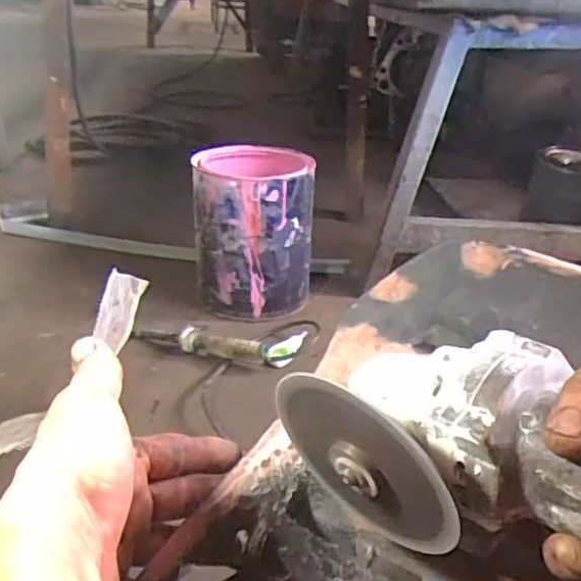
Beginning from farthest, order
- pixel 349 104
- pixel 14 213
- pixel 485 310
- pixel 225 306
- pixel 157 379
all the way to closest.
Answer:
pixel 349 104
pixel 14 213
pixel 225 306
pixel 157 379
pixel 485 310

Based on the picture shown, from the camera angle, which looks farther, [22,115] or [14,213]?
[22,115]

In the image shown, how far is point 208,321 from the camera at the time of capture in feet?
2.808

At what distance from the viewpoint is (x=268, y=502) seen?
0.335 m

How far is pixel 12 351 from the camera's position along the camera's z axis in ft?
2.595

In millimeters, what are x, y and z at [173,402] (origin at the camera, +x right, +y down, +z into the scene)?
(-130, 124, 710)

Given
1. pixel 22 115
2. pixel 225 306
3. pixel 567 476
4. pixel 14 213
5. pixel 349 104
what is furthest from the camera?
pixel 349 104

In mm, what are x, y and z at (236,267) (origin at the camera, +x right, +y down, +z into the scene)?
(-69, -30, 821)

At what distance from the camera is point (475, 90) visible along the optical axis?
1.395 m

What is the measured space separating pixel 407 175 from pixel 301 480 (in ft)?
1.933

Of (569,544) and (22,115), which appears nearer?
(569,544)

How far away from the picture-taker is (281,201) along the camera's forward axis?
782 mm

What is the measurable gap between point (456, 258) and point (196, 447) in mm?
181

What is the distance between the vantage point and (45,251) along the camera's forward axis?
1.017 metres

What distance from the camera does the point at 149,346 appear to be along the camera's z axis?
2.579 feet

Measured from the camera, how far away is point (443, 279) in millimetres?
368

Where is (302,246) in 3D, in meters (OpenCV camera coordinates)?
(0.016, -0.058, 0.845)

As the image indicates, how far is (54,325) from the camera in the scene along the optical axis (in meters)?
0.838

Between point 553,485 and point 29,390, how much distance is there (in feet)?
2.043

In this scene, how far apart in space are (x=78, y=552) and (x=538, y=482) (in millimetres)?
170

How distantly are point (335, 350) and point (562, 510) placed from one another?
0.506 ft

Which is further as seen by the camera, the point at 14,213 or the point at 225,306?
the point at 14,213

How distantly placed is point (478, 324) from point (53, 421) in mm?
228
